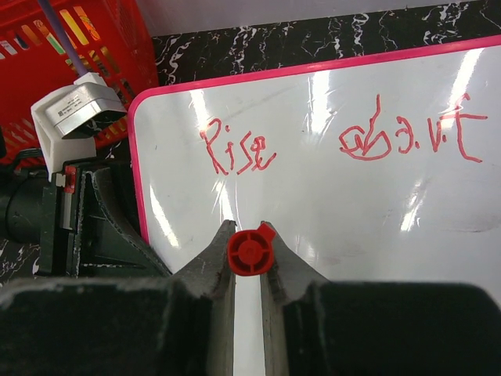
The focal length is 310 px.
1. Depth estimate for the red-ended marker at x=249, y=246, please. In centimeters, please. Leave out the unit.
9.6
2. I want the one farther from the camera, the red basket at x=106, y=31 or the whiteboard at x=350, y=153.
red basket
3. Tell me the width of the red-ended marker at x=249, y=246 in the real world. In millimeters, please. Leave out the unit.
14
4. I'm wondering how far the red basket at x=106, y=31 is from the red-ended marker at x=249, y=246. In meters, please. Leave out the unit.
0.376
